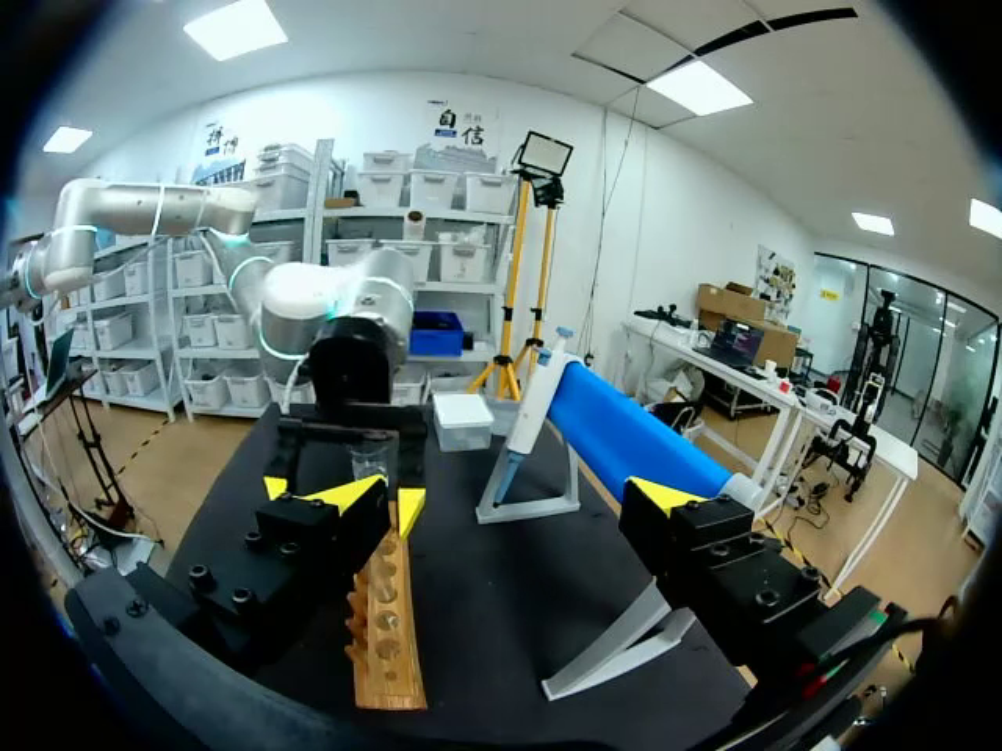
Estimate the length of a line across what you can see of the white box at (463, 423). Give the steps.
Actual size ≈ 10.7 cm
Edge pixels: (436, 423), (492, 423)
Size in the image = 492 - 436 = 56 px
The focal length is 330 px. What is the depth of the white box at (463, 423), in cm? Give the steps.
Depth = focal length × actual size / size in the image = 330 × 10.7 / 56 = 63.1 cm
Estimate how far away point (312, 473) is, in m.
0.487
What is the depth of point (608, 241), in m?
2.516
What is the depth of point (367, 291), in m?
0.340
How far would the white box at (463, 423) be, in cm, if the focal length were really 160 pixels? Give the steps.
Depth = focal length × actual size / size in the image = 160 × 10.7 / 56 = 30.6 cm
